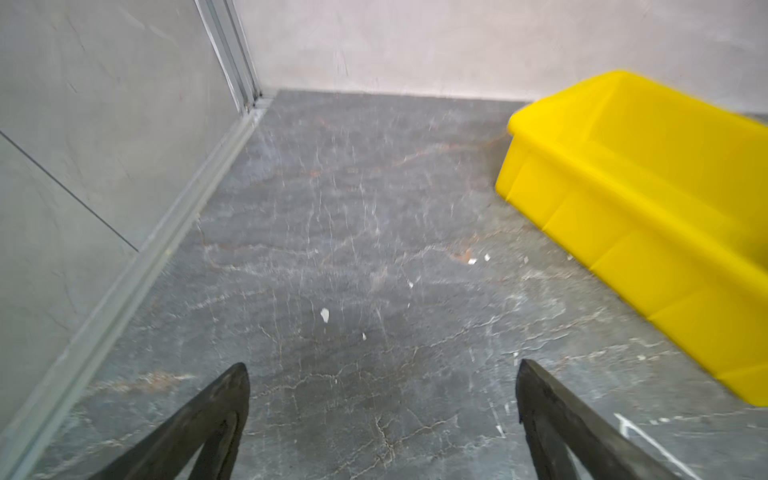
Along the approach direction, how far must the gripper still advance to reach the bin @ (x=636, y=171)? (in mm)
227 millimetres
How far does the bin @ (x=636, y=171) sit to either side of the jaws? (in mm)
282 millimetres to the right
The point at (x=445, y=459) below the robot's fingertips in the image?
yes
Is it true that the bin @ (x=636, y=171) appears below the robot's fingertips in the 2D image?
no
